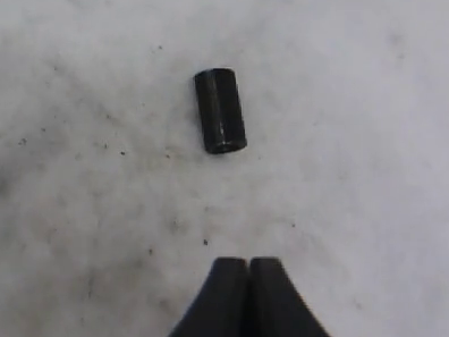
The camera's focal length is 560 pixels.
- Compute the depth of the black sleeve @ 220,109 in camera coordinates. Give it in inches.
- 9 inches
